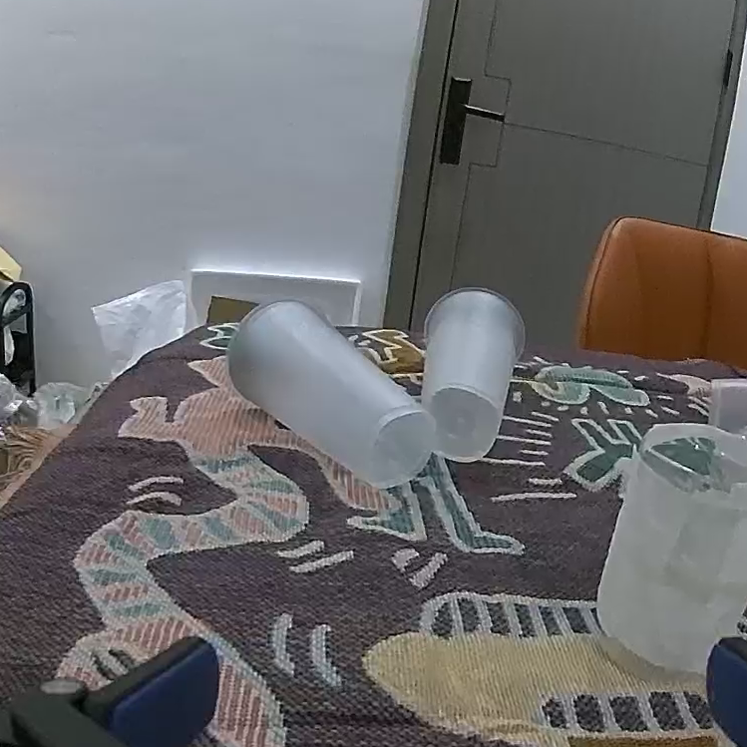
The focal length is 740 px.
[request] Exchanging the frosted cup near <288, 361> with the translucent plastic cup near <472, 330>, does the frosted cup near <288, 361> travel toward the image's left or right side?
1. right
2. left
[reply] 1. right
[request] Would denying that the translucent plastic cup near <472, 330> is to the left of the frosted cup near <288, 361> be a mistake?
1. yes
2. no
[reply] 2. no
